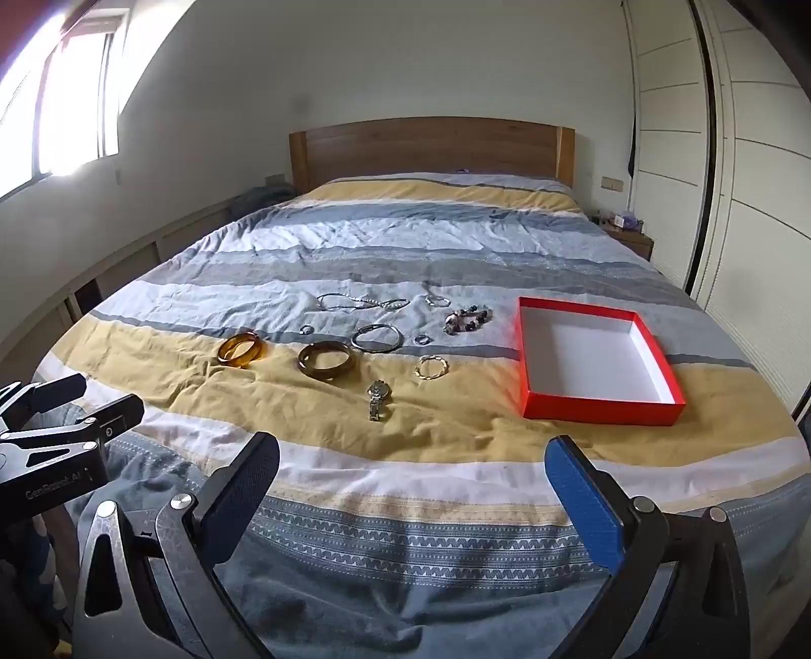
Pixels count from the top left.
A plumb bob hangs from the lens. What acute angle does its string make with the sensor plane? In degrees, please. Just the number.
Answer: 32
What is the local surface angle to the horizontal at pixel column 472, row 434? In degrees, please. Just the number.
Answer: 0
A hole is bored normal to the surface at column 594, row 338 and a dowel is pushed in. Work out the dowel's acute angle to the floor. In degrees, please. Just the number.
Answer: 86
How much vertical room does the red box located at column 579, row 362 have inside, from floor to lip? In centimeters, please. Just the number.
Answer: 4
